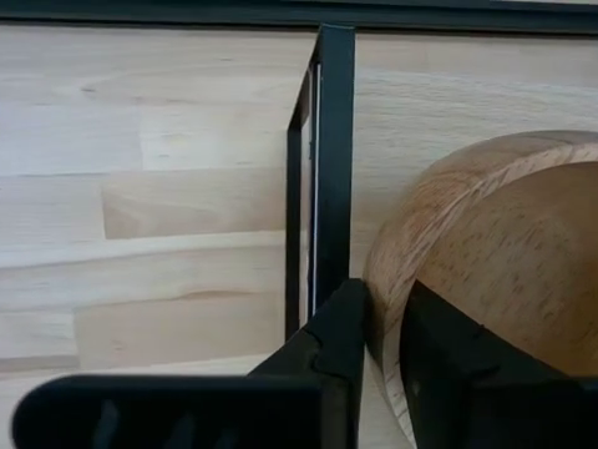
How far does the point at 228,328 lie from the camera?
12.18 inches

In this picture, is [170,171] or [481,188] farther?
[170,171]

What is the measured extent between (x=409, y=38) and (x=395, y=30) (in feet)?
0.041

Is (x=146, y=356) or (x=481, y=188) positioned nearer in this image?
(x=481, y=188)

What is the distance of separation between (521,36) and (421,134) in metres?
0.122

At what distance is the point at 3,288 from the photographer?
29.2 cm

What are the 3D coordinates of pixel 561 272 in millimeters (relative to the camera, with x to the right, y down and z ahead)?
(93, 17, 134)

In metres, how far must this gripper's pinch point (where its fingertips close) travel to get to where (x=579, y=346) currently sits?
0.088

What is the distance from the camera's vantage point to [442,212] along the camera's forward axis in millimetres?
87

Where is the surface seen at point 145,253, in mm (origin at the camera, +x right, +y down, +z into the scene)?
(-110, 21, 301)

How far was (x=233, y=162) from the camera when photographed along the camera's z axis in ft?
0.998

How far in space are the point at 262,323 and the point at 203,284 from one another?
0.053 meters

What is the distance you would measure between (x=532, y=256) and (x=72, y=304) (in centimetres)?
29.5

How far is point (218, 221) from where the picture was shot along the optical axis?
0.305 m

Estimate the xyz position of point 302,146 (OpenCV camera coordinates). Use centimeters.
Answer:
(0.3, -5.8, 30.4)

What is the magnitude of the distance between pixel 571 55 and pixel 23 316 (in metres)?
0.474

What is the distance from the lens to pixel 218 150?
303mm

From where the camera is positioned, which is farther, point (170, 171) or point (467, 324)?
point (170, 171)

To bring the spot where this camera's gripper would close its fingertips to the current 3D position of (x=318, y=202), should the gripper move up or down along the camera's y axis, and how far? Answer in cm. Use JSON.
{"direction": "up", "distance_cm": 2.7}

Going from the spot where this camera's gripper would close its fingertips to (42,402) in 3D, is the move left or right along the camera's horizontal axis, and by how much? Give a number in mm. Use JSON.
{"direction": "left", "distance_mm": 42}

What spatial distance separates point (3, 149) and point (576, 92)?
44.5 cm

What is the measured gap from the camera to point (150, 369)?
30.5 cm

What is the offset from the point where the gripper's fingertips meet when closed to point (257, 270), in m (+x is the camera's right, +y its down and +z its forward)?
(-0.051, 0.014, 0.202)

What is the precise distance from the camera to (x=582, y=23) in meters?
0.315

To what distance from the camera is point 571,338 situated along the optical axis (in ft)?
0.445
